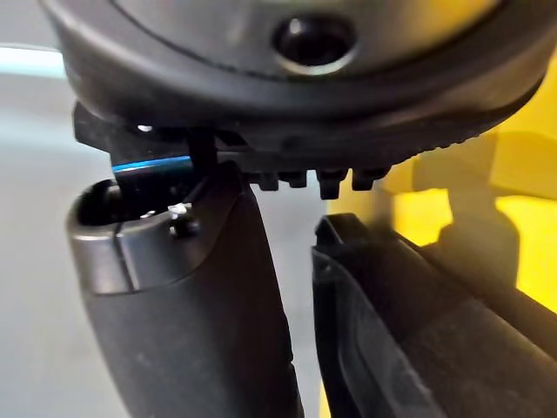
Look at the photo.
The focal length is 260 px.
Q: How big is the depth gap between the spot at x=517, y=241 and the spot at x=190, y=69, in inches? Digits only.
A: 2
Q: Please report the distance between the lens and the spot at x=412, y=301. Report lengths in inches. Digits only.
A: 3
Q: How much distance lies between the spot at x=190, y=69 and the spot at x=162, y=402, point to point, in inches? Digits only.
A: 3
